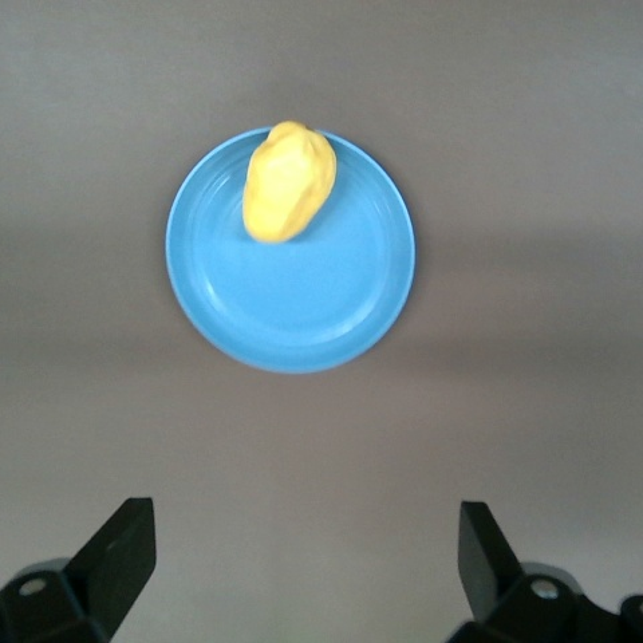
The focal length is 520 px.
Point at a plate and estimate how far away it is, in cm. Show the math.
Location: (303, 304)
Opposite edges: (166, 249), (414, 249)
Span in pixels = 414 - 166 = 248 px
Real span ≈ 19.9 cm
Depth = focal length · real span / span in pixels = 520 · 19.9 / 248 = 41.7 cm
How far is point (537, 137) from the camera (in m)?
0.41
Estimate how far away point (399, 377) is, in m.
0.47
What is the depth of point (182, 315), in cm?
45.8
